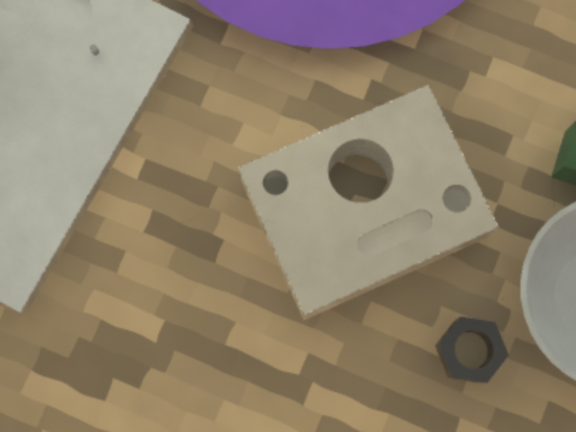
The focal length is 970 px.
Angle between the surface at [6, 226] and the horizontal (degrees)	0
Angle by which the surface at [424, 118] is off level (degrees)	0
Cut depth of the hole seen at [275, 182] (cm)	1.6
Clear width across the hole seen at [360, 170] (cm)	3.4
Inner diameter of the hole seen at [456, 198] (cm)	1.5
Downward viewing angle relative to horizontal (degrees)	79
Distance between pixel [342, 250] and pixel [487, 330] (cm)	8.8
